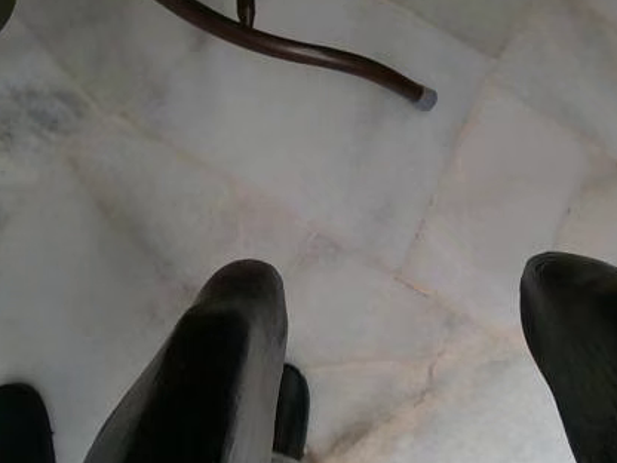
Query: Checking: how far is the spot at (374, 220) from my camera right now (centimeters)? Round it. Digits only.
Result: 67
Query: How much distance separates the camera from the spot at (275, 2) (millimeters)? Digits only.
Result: 729
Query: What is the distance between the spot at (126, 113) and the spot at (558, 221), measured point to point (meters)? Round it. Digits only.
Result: 0.51
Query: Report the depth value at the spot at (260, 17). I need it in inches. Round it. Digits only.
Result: 29
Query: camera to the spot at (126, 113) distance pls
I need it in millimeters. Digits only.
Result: 709
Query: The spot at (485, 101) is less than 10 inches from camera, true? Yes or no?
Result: No
